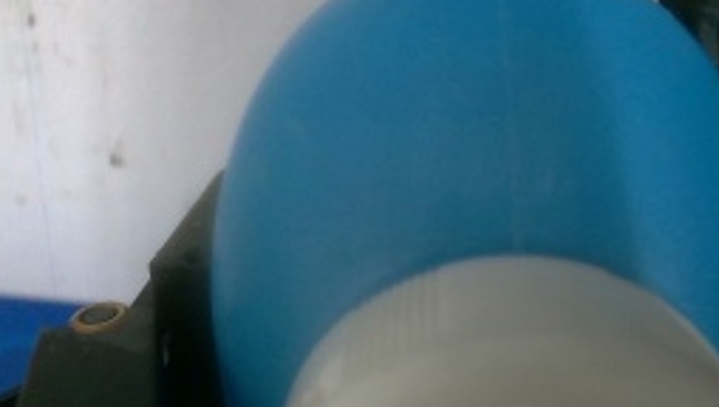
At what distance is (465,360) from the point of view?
57 mm

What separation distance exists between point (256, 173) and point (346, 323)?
2.6 centimetres

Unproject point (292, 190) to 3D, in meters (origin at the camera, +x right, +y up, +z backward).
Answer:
(-0.009, 0.002, -0.083)

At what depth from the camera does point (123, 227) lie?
329 mm

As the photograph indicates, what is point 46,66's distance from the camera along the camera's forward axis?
0.982 feet

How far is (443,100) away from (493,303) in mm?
28

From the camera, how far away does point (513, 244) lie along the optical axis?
2.93 inches

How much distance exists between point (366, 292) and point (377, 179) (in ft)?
0.047

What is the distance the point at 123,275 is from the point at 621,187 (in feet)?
1.020

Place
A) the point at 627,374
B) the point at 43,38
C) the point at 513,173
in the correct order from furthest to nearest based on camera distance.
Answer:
1. the point at 43,38
2. the point at 513,173
3. the point at 627,374

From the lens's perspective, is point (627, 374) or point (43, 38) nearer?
point (627, 374)

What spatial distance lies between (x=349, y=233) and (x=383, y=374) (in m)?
0.023

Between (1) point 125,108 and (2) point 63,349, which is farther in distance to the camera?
(1) point 125,108

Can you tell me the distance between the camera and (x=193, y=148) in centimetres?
31.1

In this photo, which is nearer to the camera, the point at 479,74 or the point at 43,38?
the point at 479,74

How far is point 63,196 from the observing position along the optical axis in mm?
324

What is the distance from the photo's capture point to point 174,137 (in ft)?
1.014

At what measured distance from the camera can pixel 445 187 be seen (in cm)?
7.7

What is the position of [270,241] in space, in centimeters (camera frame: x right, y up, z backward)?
(-1.2, -0.5, -8.3)

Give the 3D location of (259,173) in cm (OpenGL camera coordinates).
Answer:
(-1.4, 0.4, -8.6)

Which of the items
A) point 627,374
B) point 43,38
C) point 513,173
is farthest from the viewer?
point 43,38

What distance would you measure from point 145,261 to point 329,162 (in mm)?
279

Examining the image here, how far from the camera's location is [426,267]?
0.247 feet
